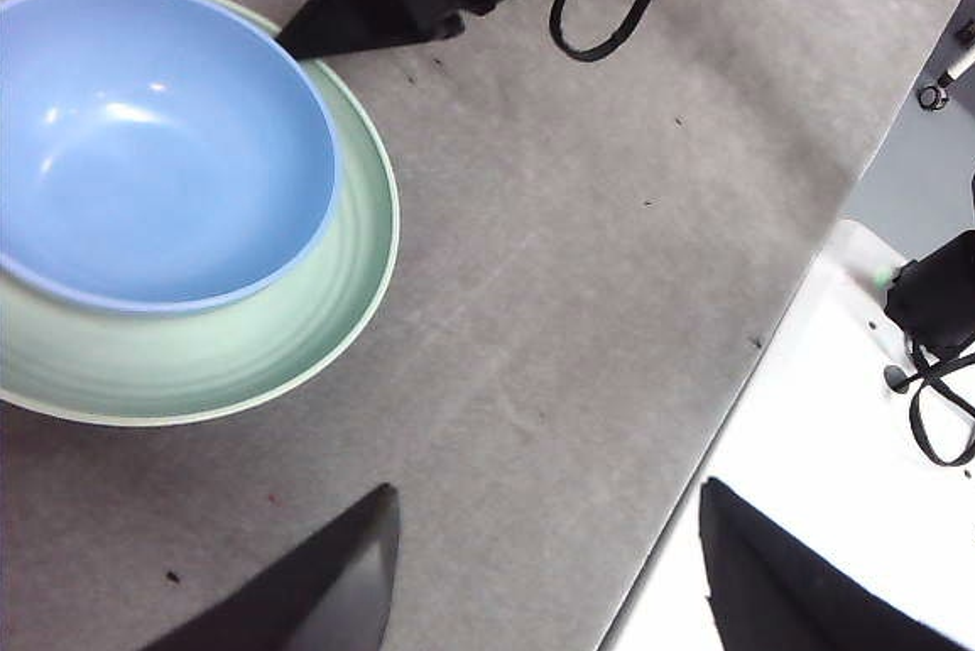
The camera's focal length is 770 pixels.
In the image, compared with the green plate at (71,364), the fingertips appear lower.
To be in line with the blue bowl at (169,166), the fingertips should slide 6 inches left.
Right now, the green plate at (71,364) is 9 inches from the gripper tips.
